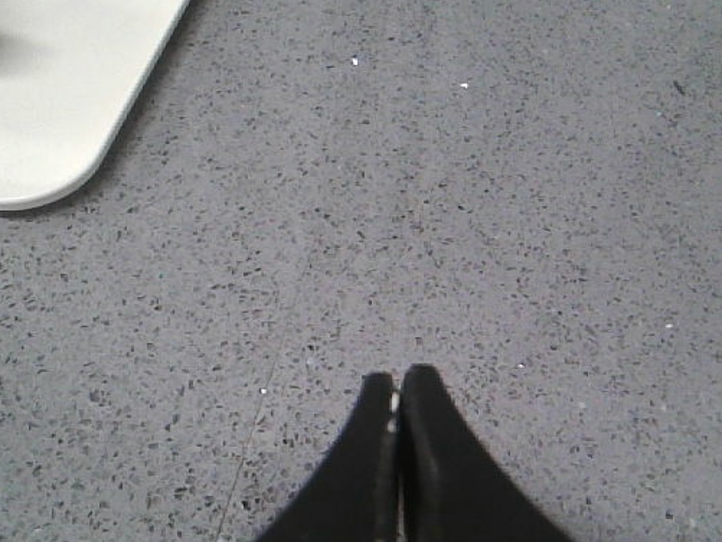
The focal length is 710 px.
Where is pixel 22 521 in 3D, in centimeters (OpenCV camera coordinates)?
(-10.5, 7.8, 23.4)

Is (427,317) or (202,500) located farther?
(427,317)

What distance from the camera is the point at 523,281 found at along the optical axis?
303 millimetres

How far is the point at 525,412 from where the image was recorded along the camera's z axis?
0.272 metres

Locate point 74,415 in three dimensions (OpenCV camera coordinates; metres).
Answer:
(-0.097, 0.049, 0.252)

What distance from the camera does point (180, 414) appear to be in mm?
257

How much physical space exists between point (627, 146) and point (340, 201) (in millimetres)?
154

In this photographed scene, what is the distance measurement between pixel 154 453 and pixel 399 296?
0.108 m

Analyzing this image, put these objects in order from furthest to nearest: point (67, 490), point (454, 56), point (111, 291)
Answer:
point (454, 56)
point (111, 291)
point (67, 490)

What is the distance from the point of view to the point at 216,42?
0.355m

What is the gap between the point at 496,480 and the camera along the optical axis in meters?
0.081

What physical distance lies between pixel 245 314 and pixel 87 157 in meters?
0.096

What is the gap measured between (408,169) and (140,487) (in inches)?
6.83

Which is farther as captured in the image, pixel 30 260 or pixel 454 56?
pixel 454 56

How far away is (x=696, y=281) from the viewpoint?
315mm

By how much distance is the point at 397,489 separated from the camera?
0.279ft

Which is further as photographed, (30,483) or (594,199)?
(594,199)

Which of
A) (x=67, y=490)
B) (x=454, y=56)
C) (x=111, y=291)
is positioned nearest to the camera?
(x=67, y=490)

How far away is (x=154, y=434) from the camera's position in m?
0.252

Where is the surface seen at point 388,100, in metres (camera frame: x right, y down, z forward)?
(0.014, -0.085, 0.350)

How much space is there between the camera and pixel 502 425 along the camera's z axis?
10.57 inches

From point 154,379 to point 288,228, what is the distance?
0.082 metres

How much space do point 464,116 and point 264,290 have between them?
0.140 meters
